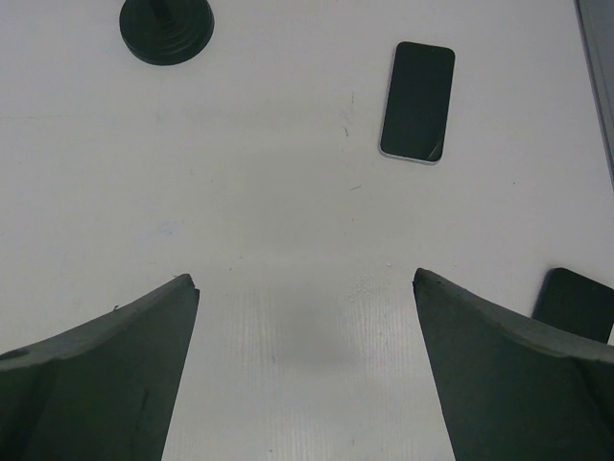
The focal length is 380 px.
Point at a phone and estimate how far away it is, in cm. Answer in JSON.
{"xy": [423, 69], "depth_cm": 43.3}
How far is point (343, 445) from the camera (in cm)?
35.3
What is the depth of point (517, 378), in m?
0.076
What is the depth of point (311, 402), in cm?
36.1
